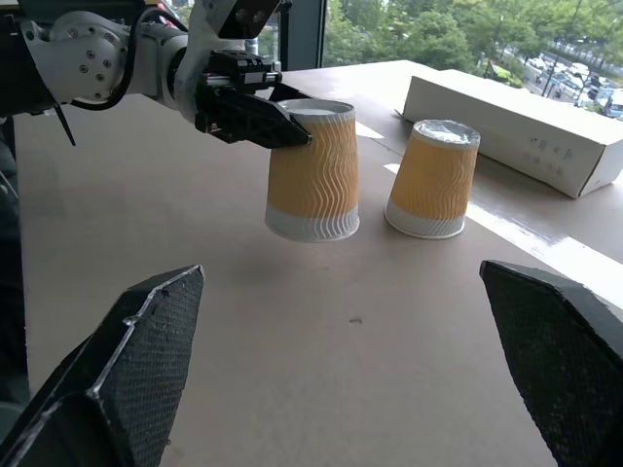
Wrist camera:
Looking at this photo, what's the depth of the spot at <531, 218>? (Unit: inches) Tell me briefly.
It's roughly 14.3 inches from the lens.
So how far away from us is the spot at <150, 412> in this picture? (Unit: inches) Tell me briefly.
I'd estimate 2.7 inches.
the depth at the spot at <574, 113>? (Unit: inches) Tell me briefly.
Its depth is about 18.1 inches.
